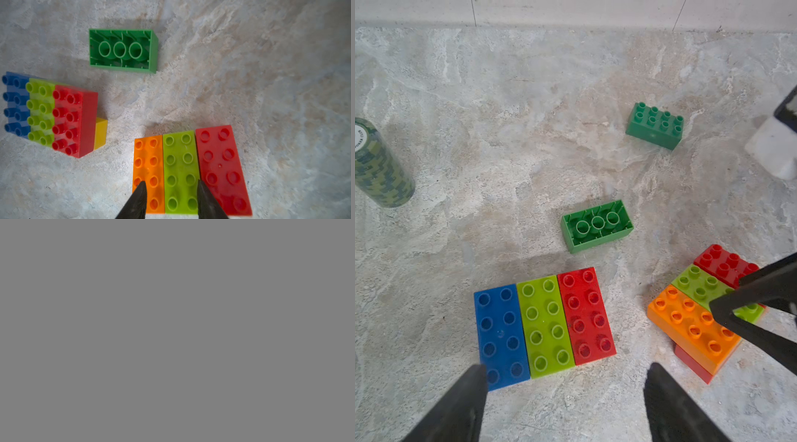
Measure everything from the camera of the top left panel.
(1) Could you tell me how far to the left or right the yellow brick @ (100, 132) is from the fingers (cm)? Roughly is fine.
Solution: 9 cm left
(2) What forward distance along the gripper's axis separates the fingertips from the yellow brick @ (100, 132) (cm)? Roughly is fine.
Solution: ~6 cm
